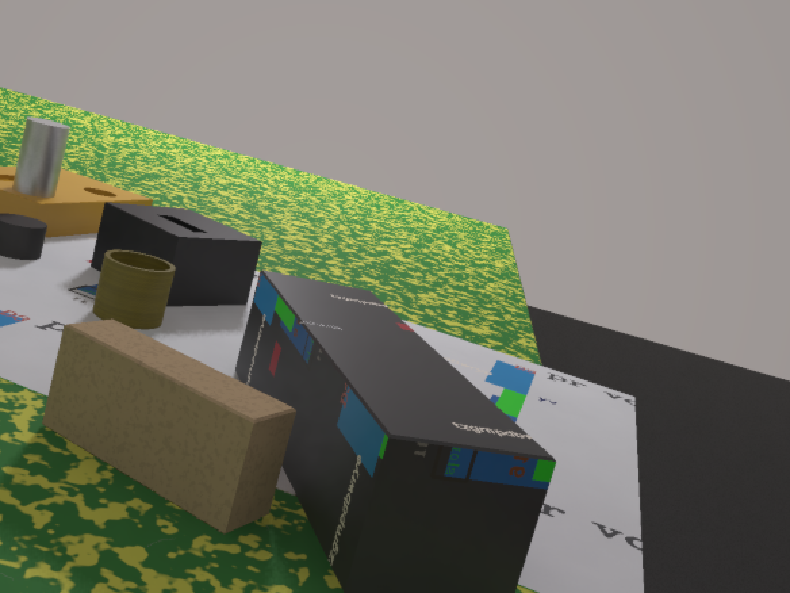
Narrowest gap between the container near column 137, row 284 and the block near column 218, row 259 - 17 mm
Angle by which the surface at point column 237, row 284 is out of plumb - 0 degrees
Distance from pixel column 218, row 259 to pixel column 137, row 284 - 78 mm
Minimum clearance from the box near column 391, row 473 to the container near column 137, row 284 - 53 mm
